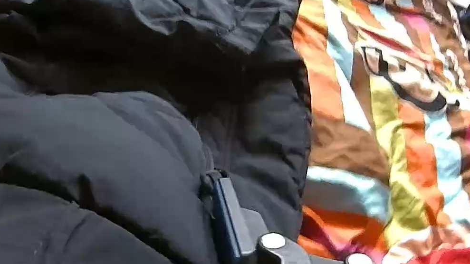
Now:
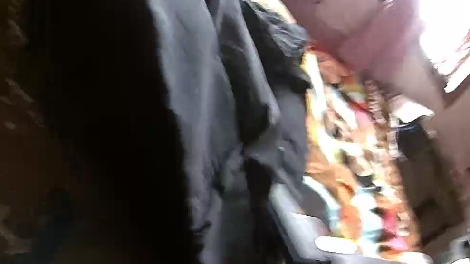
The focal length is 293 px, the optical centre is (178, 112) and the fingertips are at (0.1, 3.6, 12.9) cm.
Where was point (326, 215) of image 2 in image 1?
[360, 200]
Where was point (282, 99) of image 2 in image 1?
[263, 100]
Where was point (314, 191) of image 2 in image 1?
[336, 183]
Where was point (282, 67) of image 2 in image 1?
[248, 63]
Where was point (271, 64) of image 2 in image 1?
[237, 67]
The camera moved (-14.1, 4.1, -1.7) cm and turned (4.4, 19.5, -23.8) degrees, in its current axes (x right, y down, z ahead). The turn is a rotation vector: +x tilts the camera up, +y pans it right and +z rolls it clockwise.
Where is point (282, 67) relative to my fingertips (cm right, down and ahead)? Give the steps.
Match in image 1: (248, 63)
Lens distortion: small
Corrected for the turn = (248, 63) rotated by (-4.4, -19.5, 23.8) degrees = (158, 98)
Shift in x = 158 - 282 = -124 px
Pixels from centre = 158 - 178 = -20 px
Depth = (focal length * move right - pixels from centre * move ahead) / shift = (293 * (-14.1) - (-20) * (-1.7)) / (-124) = (-4131.3 - 34) / (-124) = -4165.3 / (-124) = 33.6 cm
Right of the camera: about 12.6 cm
Down from the camera: about -5.5 cm
From the fingertips = (right, down, depth) - fingertips = (12.6, -5.5, 33.6) - (0.1, 3.6, 12.9) = (12.5, -9.1, 20.7) cm
If I closed now, would that point be between the fingertips? no
